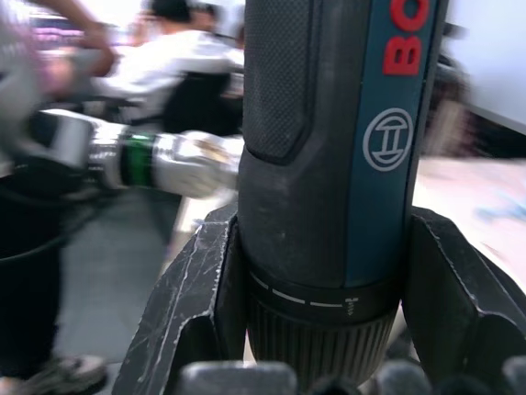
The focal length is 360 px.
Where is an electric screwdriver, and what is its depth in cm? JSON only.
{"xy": [343, 32], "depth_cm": 5.7}
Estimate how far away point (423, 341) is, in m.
0.07
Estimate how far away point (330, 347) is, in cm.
7.7
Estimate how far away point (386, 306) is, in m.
0.08
